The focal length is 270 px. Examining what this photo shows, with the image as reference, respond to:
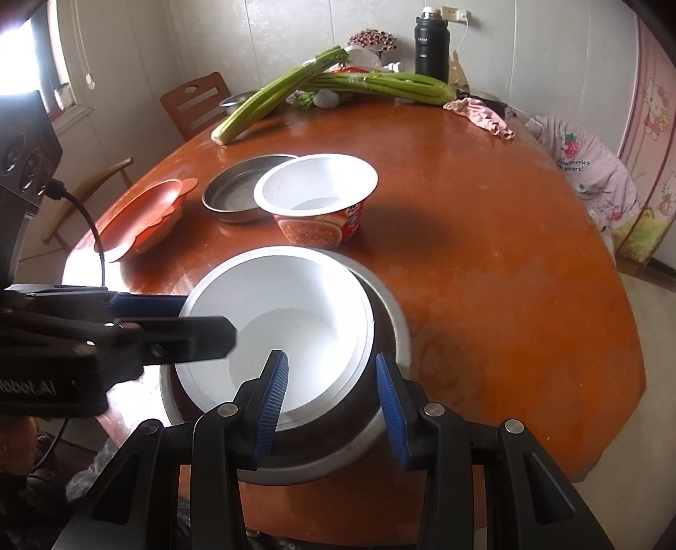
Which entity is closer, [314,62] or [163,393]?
[163,393]

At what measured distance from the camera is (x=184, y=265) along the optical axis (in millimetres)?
249

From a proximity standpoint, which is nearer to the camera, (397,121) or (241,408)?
(241,408)

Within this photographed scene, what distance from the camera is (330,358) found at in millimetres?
150

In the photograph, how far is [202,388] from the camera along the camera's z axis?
0.112 meters

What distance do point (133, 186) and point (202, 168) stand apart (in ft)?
0.659

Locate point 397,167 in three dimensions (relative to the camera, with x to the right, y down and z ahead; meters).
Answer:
(0.080, -0.144, 0.339)

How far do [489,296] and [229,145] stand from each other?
1.691 ft

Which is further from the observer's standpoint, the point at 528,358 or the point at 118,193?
the point at 118,193

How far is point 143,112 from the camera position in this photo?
0.887 metres

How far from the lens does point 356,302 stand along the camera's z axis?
13.8 cm

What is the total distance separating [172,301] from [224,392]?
60 mm

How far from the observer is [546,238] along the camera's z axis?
0.238 metres

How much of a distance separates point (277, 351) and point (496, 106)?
77.7 cm

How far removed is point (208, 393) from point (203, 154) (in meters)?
0.512

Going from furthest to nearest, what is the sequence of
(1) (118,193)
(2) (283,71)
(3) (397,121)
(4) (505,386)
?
1. (2) (283,71)
2. (1) (118,193)
3. (3) (397,121)
4. (4) (505,386)

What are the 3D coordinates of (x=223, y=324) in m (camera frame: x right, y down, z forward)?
(-0.048, 0.021, 0.107)

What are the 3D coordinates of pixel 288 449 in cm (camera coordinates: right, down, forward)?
(-2.2, 7.8, 10.2)

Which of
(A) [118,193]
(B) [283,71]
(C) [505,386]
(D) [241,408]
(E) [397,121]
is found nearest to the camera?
(D) [241,408]

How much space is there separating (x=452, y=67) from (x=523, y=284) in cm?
89.2

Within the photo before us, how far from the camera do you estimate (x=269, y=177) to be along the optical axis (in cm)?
24.0

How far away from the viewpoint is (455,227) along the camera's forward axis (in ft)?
0.835

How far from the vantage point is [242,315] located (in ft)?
0.544
